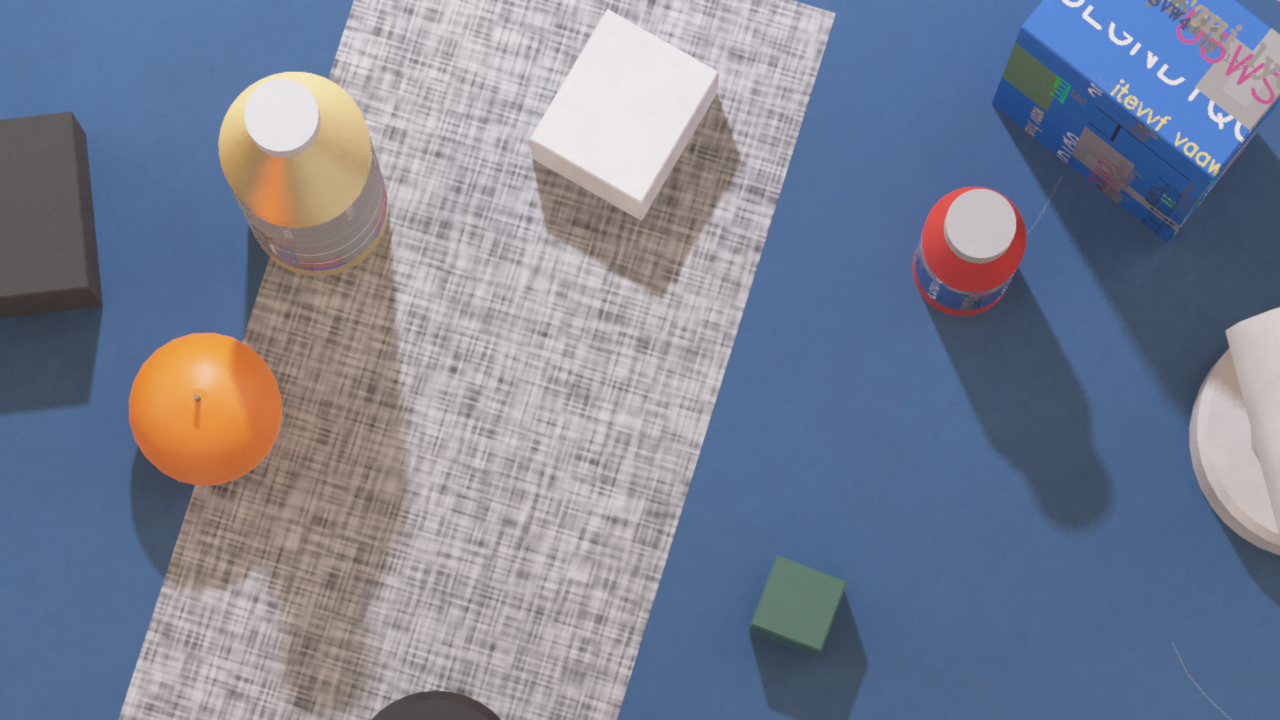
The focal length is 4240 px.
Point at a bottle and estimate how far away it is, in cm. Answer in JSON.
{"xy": [969, 251], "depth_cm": 180.4}
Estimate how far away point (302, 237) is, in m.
1.815
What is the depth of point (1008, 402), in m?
1.904
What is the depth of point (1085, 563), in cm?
189.3
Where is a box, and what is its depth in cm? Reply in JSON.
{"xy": [624, 114], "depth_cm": 187.9}
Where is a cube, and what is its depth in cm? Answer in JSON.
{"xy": [797, 606], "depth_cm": 185.7}
